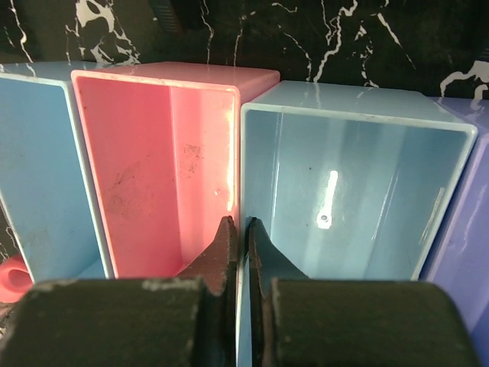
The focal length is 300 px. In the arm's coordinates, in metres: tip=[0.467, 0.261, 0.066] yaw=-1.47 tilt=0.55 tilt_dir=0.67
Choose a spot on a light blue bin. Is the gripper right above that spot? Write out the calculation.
Light blue bin: pixel (44, 180)
Spot straight below the gripper: (267, 188)
Gap right in the picture ≈ -0.138 m
Gap up in the picture ≈ 0.005 m
Picture right, in the arm's axes = (cos(yaw), sin(yaw)) = (cos(-1.47), sin(-1.47)) = (0.101, -0.995)
Picture up, in the arm's axes = (-sin(yaw), cos(yaw)) = (0.995, 0.101)
Move = gap right × picture right + gap up × picture up = -0.138 × (0.101, -0.995) + 0.005 × (0.995, 0.101) = (-0.009, 0.138) m
Target = tip + move = (0.467, 0.261) + (-0.009, 0.138) = (0.458, 0.399) m
Length of the move = √((-0.009)² + 0.138²) = 0.138 m
Lined up (within 0.02 m)? 0.138 ≥ 0.02, so no
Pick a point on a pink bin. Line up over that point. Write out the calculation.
Pink bin: pixel (160, 121)
Spot straight below the gripper: (267, 188)
Gap right in the picture ≈ -0.065 m
Gap up in the picture ≈ 0.041 m
Picture right, in the arm's axes = (cos(yaw), sin(yaw)) = (cos(-1.47), sin(-1.47)) = (0.101, -0.995)
Picture up, in the arm's axes = (-sin(yaw), cos(yaw)) = (0.995, 0.101)
Move = gap right × picture right + gap up × picture up = -0.065 × (0.101, -0.995) + 0.041 × (0.995, 0.101) = (0.034, 0.069) m
Target = tip + move = (0.467, 0.261) + (0.034, 0.069) = (0.501, 0.330) m
Length of the move = √(0.034² + 0.069²) = 0.077 m
Lined up already (within 0.02 m)? 0.077 ≥ 0.02, so no
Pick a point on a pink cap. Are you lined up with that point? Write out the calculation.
Pink cap: pixel (16, 282)
Spot straight below the gripper: (267, 188)
Gap right in the picture ≈ -0.248 m
Gap up in the picture ≈ -0.126 m
Picture right, in the arm's axes = (cos(yaw), sin(yaw)) = (cos(-1.47), sin(-1.47)) = (0.101, -0.995)
Picture up, in the arm's axes = (-sin(yaw), cos(yaw)) = (0.995, 0.101)
Move = gap right × picture right + gap up × picture up = -0.248 × (0.101, -0.995) + (-0.126) × (0.995, 0.101) = (-0.150, 0.234) m
Target = tip + move = (0.467, 0.261) + (-0.150, 0.234) = (0.317, 0.495) m
Length of the move = √((-0.150)² + 0.234²) = 0.278 m
Lined up (within 0.02 m)? 0.278 ≥ 0.02, so no
